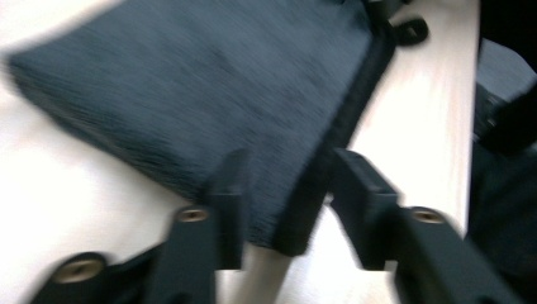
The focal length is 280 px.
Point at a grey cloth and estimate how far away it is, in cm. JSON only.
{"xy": [181, 81], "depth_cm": 13.1}
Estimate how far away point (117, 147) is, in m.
0.115
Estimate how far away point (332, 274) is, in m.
0.125
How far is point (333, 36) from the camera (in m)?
0.178
